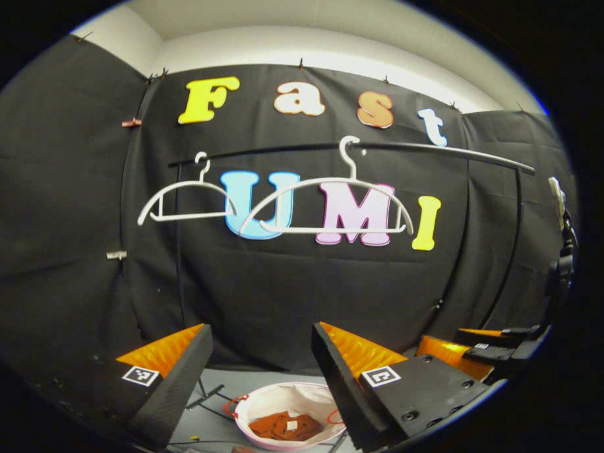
- camera depth of point x=293, y=196: 869 mm
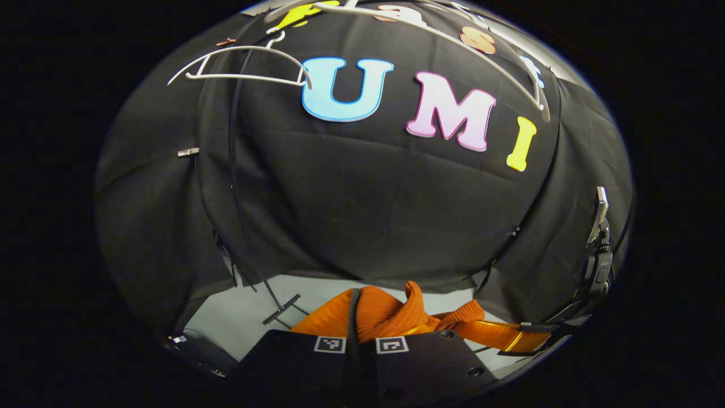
- camera depth of point x=289, y=264: 926 mm
